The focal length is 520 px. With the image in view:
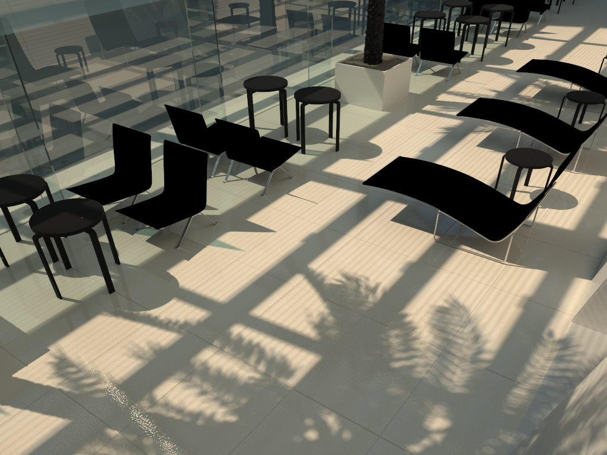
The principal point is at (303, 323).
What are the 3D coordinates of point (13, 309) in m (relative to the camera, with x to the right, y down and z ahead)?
(-2.86, -0.14, 5.11)

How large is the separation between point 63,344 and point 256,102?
234 inches

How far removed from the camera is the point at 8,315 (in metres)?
5.04

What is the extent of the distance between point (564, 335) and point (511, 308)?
0.53 m

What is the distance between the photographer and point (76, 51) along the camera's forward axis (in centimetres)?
607

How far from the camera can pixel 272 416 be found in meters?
4.06

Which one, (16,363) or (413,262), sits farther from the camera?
(413,262)

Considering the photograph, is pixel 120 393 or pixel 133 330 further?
pixel 133 330

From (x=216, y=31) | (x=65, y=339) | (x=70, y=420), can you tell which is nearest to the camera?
(x=70, y=420)

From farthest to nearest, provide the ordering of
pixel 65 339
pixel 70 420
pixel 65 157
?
pixel 65 157, pixel 65 339, pixel 70 420

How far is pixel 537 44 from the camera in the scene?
12.2 m

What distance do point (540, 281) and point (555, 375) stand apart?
1356 mm

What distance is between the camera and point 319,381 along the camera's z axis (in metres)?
4.33

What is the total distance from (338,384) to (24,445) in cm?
246

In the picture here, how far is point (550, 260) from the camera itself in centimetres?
558

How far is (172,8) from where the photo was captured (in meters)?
6.88

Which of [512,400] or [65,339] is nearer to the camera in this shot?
[512,400]

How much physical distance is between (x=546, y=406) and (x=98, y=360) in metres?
3.77

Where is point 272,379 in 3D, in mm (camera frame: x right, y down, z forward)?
(-257, 471, 4358)

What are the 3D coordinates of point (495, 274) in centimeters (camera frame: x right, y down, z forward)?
(201, -52, 542)

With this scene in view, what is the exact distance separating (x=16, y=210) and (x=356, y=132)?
512cm

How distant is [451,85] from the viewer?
1004 cm

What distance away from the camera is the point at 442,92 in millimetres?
9738
